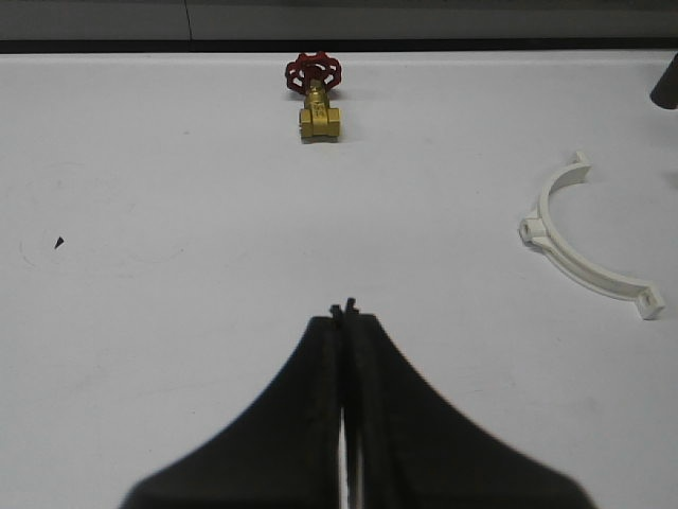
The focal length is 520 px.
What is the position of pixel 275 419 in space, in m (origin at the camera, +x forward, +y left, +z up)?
(0.075, 0.009, -0.027)

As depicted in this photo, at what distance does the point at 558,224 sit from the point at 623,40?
0.976 feet

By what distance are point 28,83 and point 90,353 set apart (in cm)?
29.0

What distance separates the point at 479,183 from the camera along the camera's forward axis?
1.445ft

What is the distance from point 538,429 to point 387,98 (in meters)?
0.32

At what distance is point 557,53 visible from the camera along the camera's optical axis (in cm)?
56.7

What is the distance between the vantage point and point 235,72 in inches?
20.08

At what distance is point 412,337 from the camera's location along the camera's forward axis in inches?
13.78

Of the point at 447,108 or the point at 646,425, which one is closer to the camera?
the point at 646,425

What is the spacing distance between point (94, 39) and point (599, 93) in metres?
0.50

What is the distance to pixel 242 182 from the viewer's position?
0.42 meters

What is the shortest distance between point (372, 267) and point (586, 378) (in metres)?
0.16

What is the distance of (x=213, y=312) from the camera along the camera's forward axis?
13.82 inches

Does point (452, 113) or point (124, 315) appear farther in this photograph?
point (452, 113)

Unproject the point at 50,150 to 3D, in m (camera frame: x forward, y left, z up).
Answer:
(0.430, 0.238, 0.066)

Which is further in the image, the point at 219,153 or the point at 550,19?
the point at 550,19

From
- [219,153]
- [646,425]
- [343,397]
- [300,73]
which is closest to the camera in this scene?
[343,397]

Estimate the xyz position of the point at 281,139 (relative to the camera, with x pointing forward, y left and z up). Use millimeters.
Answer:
(458, 52, 81)

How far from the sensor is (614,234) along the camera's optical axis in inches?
16.37

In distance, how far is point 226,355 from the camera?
33.3cm

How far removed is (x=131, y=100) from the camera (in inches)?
18.66

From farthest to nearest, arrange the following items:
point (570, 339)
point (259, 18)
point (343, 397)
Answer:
1. point (259, 18)
2. point (570, 339)
3. point (343, 397)

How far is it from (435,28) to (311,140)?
20.2 centimetres
